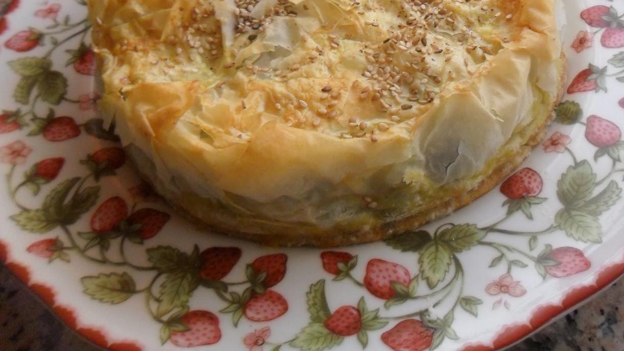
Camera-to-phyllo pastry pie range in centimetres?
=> 43.1 centimetres
